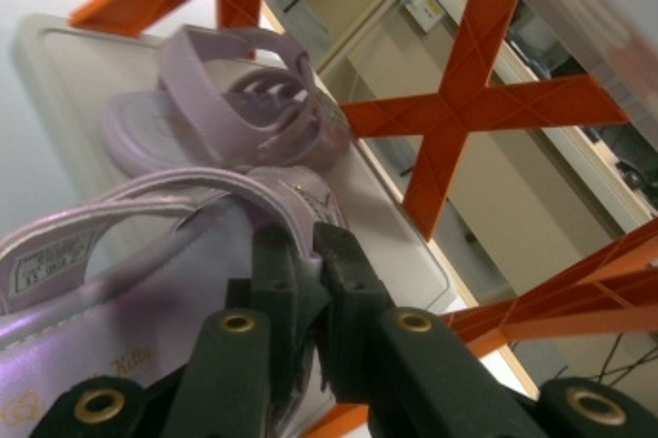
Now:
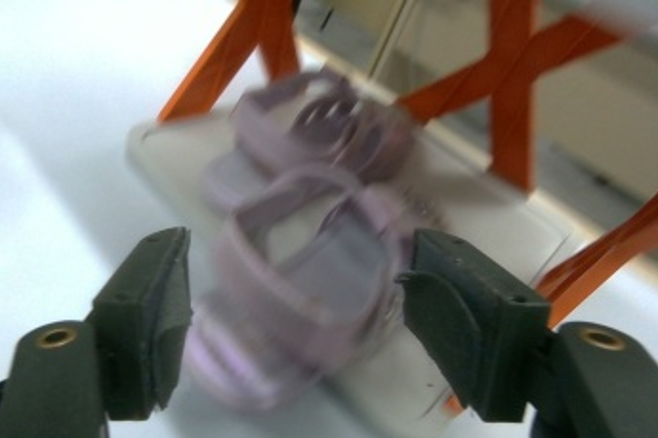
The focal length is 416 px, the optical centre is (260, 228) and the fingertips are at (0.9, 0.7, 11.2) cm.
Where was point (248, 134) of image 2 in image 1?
[174, 79]
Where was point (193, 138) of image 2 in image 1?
[106, 57]
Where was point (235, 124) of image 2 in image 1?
[160, 58]
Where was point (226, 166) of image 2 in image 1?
[136, 106]
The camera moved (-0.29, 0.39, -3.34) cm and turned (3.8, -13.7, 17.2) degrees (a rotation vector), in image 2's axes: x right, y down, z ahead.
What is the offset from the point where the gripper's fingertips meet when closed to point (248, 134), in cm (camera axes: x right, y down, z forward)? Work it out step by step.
Same point in image 1: (174, 79)
Lens distortion: small
Without the rotation = (174, 79) rotated by (-3.8, 13.7, -17.2) degrees = (240, 129)
Disparity in x = 240 − 248 = -8 px, too small to triangulate
Depth ≈ 21.2 cm
Right of the camera = (x − centre x) × depth ÷ focal length = (248 − 260) × 21.2 ÷ 416 = -0.6 cm
Down from the camera = (y − centre y) × depth ÷ focal length = (134 − 228) × 21.2 ÷ 416 = -4.8 cm
Offset = (right, down, depth) − fingertips = (-0.6, -4.8, 21.2) − (0.9, 0.7, 11.2) = (-1.5, -5.5, 10.0) cm
Would closing now pinch that exact spot? no
